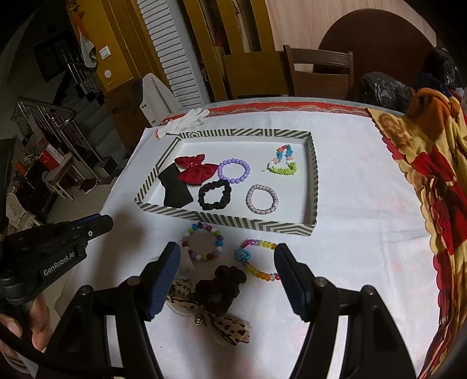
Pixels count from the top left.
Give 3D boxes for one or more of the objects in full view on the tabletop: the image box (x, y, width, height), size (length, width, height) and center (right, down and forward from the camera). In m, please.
striped box tray: [134, 129, 184, 107], [0.412, 0.259, 0.034], [-0.046, -0.047, 0.359] m

